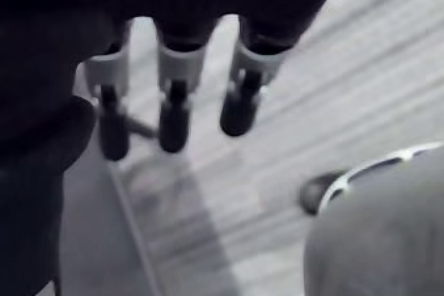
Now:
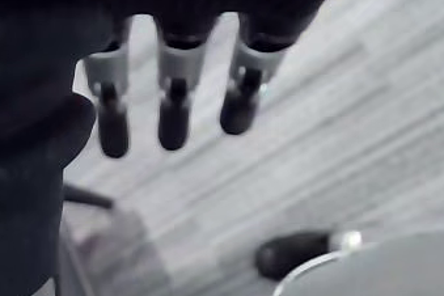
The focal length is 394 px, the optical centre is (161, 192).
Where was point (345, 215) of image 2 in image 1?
[405, 151]
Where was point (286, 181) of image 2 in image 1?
[342, 114]
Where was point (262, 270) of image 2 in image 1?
[306, 207]
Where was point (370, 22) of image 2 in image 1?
out of view
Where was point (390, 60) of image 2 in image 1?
out of view
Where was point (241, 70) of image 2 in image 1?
on the gripper
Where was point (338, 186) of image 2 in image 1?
[401, 121]
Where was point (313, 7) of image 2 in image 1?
on the gripper
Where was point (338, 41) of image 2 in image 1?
out of view
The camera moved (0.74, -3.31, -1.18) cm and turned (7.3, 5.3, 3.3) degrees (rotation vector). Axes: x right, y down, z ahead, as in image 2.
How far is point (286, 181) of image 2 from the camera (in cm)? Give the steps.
In image 1: (342, 114)
Lens distortion: small
Corrected for the turn = (342, 114) rotated by (-7.3, -5.3, -3.3) degrees = (294, 158)
Shift in y = 158 - 181 = -23 px
Pixels from centre = 158 - 192 = -34 px
Depth = (focal length · move down - pixels from centre · move ahead) / shift = (394 · (-3.31) - (-34) · (-1.18)) / (-23) = (-1304.14 - 40.12) / (-23) = -1344.26 / (-23) = 58.4 cm
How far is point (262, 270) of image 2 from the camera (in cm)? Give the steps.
In image 1: (306, 207)
Lens distortion: small
Corrected for the turn = (306, 207) rotated by (-7.3, -5.3, -3.3) degrees = (269, 249)
Shift in y = 249 - 270 = -21 px
Pixels from centre = 249 - 192 = 57 px
Depth = (focal length · move down - pixels from centre · move ahead) / shift = (394 · (-3.31) - 57 · (-1.18)) / (-21) = (-1304.14 - (-67.26)) / (-21) = -1236.88 / (-21) = 58.9 cm
